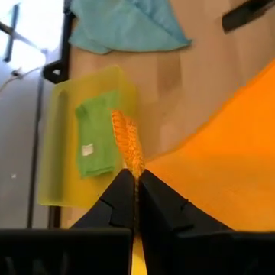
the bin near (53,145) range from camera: 20.8 in
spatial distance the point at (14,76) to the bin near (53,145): 91.9 in
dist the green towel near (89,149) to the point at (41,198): 5.8 in
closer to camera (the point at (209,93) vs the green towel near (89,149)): the point at (209,93)
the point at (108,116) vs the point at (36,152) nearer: the point at (108,116)
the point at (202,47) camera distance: 17.1 in
